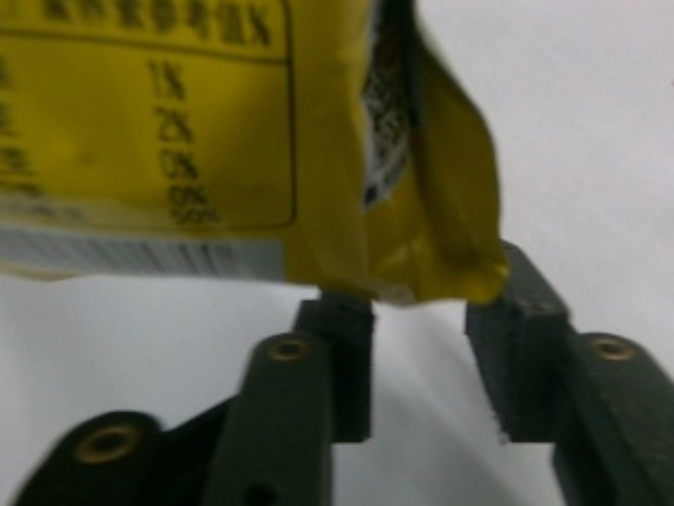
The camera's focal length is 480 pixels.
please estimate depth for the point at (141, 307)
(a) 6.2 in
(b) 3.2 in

a

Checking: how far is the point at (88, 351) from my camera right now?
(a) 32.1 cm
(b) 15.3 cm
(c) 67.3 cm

b

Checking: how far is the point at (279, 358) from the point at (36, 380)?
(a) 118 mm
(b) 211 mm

a

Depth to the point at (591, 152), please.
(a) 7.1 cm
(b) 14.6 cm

b

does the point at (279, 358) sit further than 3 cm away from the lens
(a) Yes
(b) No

a

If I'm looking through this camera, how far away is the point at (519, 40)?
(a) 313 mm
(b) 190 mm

b

